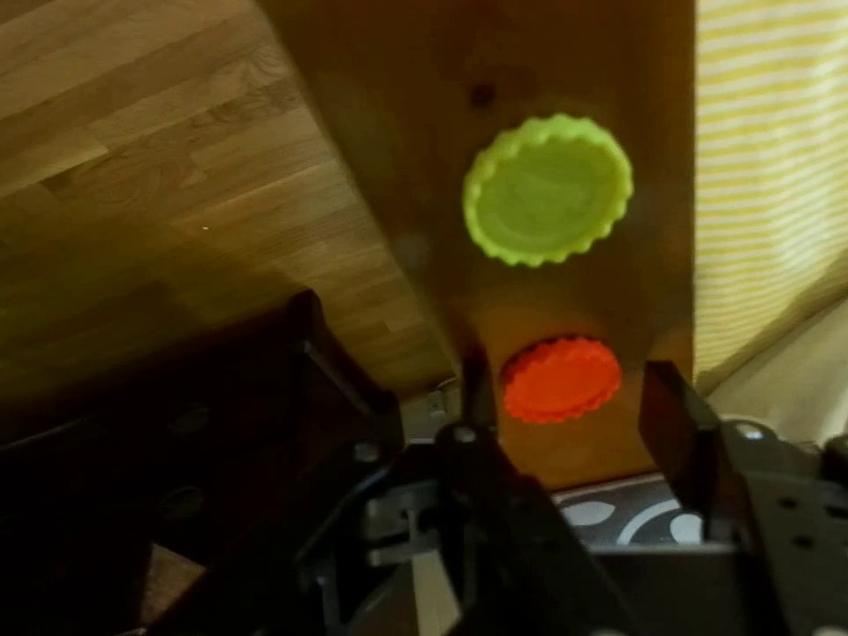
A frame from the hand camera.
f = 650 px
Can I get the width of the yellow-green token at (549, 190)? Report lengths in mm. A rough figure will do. 32
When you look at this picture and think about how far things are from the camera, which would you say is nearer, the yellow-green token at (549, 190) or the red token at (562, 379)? yellow-green token
